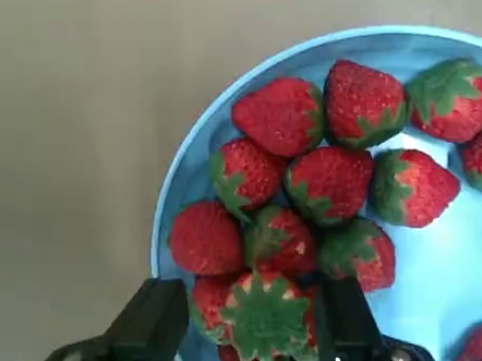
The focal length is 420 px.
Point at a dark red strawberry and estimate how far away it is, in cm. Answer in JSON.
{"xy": [449, 95], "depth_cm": 15.0}
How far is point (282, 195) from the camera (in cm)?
17.8
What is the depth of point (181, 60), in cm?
19.7
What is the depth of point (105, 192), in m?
0.211
